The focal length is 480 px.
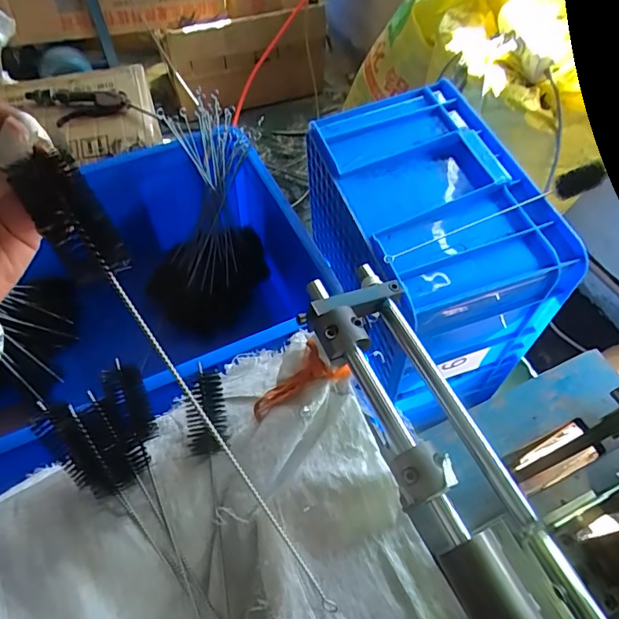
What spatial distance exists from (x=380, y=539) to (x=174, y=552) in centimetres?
17.5

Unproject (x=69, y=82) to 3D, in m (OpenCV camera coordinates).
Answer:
(-0.468, -0.443, 0.940)

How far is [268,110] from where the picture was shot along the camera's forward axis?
6.041ft

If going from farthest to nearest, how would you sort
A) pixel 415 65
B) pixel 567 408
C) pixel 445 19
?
pixel 415 65, pixel 445 19, pixel 567 408

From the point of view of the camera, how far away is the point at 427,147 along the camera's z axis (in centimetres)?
72.8

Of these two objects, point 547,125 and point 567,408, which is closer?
point 567,408

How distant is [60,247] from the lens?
10.12 inches

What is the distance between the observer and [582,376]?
50.4 cm

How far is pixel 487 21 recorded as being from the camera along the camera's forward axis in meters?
0.982

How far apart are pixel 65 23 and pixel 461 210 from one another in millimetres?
1414

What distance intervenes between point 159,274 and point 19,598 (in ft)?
1.967

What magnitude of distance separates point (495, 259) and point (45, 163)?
1.737ft

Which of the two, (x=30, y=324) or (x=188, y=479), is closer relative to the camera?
(x=188, y=479)

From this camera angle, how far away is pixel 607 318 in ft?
4.170

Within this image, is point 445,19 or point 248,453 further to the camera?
point 445,19

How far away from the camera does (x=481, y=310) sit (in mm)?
646

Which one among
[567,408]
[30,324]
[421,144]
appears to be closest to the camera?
[567,408]

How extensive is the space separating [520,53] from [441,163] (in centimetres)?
33.4

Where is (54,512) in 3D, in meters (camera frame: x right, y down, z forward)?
(-0.213, 0.169, 0.402)

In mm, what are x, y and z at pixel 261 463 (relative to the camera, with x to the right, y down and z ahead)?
(-42, 135, 424)

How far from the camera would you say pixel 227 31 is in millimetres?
1557

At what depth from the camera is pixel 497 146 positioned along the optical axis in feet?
2.354

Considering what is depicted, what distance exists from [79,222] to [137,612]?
1.044 ft
